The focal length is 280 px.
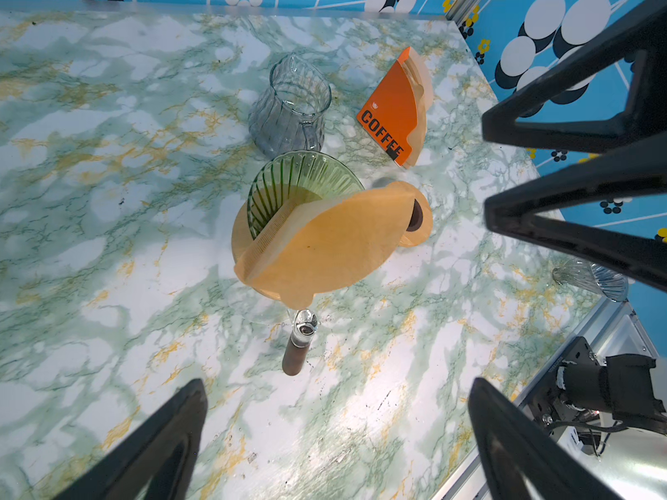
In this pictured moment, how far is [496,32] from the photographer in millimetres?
660

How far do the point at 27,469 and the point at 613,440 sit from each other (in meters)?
0.79

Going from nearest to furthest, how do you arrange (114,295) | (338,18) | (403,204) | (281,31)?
(403,204), (114,295), (281,31), (338,18)

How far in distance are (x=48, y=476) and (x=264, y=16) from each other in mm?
594

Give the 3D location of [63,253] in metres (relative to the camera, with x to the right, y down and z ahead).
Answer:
(-0.270, 0.002, 0.284)

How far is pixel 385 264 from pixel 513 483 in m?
0.34

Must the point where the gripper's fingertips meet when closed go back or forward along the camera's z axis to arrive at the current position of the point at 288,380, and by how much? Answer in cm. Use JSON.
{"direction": "forward", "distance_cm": 23.7}

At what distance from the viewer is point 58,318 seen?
27.2 centimetres

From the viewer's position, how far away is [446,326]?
1.428 feet

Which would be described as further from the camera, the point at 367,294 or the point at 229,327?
the point at 367,294

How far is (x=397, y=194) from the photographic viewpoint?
0.536 feet

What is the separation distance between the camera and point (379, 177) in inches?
18.08

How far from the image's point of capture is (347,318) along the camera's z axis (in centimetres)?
38.0

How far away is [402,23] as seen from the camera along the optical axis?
592mm

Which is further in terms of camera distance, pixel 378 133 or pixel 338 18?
pixel 338 18

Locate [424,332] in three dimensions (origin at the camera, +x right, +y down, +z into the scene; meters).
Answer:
(0.135, 0.112, 0.418)

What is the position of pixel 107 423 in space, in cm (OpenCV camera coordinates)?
(-20.6, 14.8, 26.9)

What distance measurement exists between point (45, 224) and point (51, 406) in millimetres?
160

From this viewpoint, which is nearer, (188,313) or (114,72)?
(188,313)

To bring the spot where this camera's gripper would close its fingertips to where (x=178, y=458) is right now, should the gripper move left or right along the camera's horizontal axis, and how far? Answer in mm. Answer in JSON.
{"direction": "left", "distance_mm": 45}

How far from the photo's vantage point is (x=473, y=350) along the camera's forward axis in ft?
1.45

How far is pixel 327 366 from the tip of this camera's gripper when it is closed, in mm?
272

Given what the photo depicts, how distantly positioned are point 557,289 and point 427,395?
37.0cm

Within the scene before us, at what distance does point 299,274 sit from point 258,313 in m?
0.21

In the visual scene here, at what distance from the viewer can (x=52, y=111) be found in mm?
307

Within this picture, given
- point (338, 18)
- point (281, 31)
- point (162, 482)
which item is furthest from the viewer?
point (338, 18)

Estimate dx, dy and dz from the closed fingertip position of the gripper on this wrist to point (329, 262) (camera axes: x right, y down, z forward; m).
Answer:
(-0.002, -0.039, 0.060)
